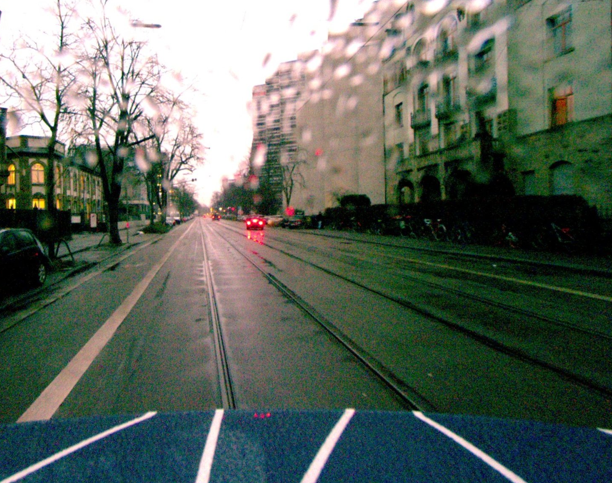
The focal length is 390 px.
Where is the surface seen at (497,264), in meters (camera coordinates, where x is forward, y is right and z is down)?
(12.99, 5.40, 0.64)

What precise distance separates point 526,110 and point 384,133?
69.9 feet

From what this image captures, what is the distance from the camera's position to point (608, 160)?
763 inches

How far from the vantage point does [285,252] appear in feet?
53.5

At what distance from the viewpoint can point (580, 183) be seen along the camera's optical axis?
20.6 m

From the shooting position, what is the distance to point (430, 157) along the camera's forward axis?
27.6 m

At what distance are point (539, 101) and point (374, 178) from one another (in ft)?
72.8

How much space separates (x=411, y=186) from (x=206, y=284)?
2624cm

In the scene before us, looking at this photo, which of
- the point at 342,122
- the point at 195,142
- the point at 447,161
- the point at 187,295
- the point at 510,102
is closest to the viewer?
the point at 187,295

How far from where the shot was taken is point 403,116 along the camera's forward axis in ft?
116

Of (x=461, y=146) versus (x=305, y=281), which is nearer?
(x=305, y=281)

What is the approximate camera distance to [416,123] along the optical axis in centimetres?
3201

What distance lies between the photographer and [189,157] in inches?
1834

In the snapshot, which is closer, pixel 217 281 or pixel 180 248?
pixel 217 281

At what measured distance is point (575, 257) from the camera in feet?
44.2

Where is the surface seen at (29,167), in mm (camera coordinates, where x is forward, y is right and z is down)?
(31986, -26523, -6964)

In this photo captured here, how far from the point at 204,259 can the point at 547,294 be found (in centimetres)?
966

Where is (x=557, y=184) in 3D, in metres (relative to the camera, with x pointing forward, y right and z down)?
(21.95, 11.81, -2.86)

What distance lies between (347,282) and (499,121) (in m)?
19.0

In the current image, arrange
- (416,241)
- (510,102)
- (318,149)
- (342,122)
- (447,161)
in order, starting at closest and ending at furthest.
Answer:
(416,241) < (510,102) < (447,161) < (342,122) < (318,149)

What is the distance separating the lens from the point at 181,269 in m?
11.3

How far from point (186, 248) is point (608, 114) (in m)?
19.1
